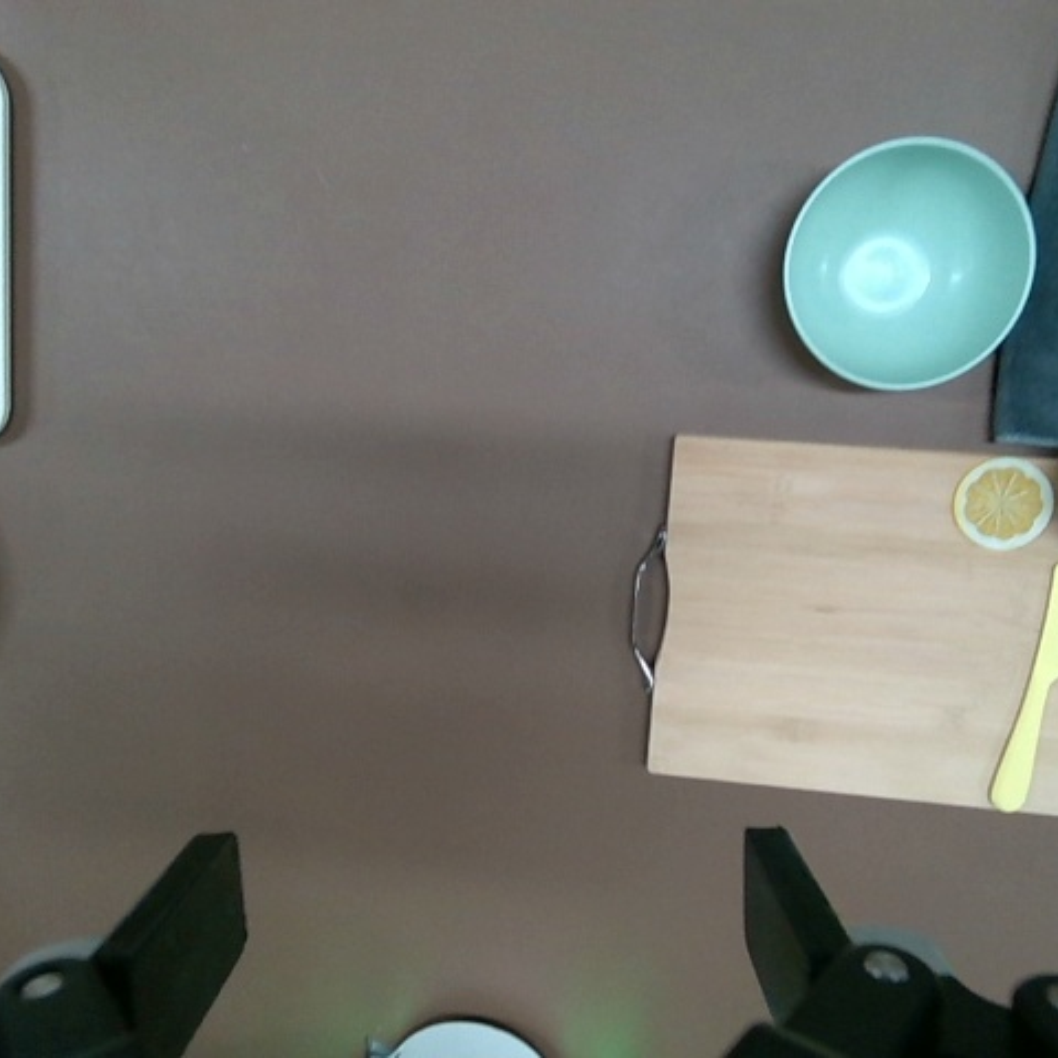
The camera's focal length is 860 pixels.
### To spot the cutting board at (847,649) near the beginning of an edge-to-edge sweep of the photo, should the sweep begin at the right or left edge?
Right.

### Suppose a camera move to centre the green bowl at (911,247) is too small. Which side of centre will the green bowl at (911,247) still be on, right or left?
Right.

